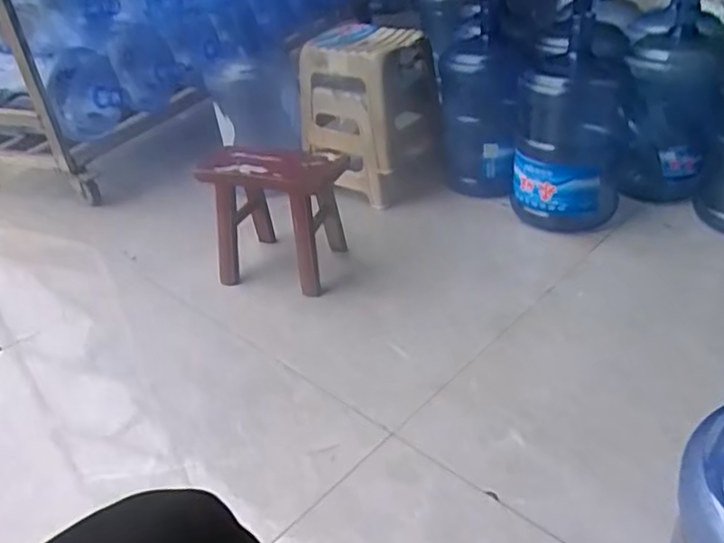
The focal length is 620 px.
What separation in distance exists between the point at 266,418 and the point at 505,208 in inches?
35.02

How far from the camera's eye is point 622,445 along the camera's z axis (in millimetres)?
933

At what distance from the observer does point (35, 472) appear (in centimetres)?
107.8

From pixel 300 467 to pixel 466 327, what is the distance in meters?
0.46

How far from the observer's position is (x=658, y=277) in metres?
1.44

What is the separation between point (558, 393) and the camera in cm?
105.3

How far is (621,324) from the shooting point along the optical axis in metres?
1.19

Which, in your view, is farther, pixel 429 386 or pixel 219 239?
pixel 219 239

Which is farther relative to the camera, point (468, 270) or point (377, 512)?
point (468, 270)

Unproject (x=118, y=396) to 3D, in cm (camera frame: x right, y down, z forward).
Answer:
(-76.3, 39.3, 195.7)

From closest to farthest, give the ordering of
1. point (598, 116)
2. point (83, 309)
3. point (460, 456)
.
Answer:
point (460, 456) → point (598, 116) → point (83, 309)

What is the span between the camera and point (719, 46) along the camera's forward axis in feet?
5.04

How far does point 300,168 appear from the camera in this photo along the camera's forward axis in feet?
4.23

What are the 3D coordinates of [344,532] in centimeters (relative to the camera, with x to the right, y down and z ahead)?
(-2.5, 37.3, 88.0)

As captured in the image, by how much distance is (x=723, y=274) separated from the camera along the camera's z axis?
1.38m

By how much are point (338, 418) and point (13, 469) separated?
0.57 m

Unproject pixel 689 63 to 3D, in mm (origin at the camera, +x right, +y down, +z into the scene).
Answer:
(830, -527, 1567)

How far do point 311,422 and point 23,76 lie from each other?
129.7 centimetres

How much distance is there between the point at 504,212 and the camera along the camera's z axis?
5.374ft

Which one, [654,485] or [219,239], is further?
[219,239]

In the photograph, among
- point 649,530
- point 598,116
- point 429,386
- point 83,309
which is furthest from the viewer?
point 83,309

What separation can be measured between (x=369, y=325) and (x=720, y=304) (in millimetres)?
774

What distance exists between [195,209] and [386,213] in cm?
52.6
